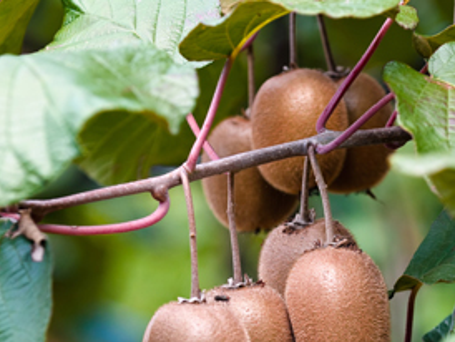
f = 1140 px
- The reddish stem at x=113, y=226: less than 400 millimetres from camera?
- No
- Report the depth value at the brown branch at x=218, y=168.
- 542 millimetres
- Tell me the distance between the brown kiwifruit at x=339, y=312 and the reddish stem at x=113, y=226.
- 110 millimetres
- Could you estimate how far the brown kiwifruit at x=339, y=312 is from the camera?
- 526 millimetres
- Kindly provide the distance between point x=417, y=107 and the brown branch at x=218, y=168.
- 102 millimetres
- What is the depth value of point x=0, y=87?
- 443 millimetres
